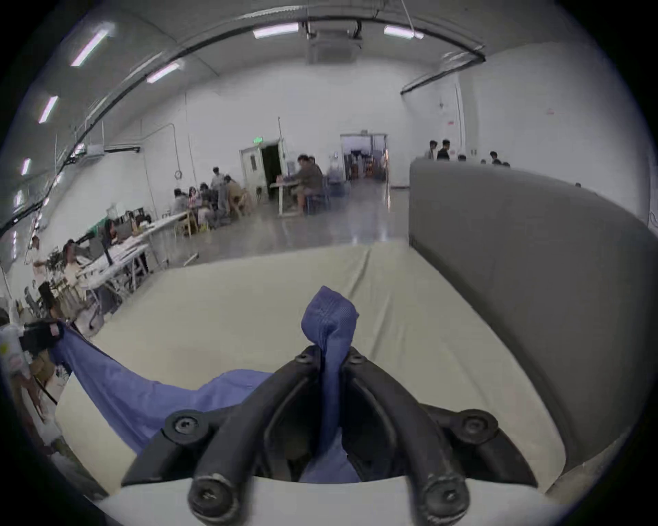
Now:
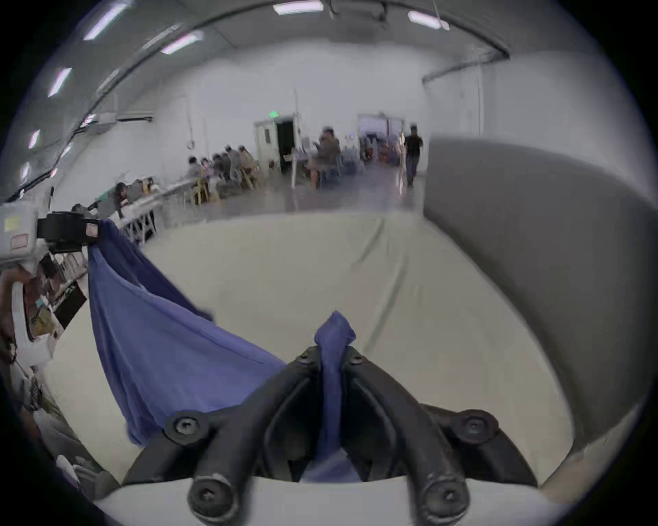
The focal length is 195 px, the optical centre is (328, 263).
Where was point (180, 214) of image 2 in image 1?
[172, 248]
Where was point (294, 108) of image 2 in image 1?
[278, 134]
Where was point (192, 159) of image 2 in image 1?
[179, 192]
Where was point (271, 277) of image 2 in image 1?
[257, 332]
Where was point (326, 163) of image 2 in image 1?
[311, 188]
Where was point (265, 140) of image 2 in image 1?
[251, 167]
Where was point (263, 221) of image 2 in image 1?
[248, 264]
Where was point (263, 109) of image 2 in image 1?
[247, 136]
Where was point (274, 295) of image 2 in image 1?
[261, 353]
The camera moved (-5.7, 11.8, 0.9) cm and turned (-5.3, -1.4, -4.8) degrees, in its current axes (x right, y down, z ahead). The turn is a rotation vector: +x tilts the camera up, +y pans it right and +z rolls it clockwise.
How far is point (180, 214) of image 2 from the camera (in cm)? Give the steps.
In image 1: (172, 248)
Lens distortion: too large to triangulate
Depth ≈ 357.1 cm
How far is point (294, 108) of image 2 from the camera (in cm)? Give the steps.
In image 1: (278, 134)
Lens distortion: too large to triangulate
Depth ≈ 502.6 cm
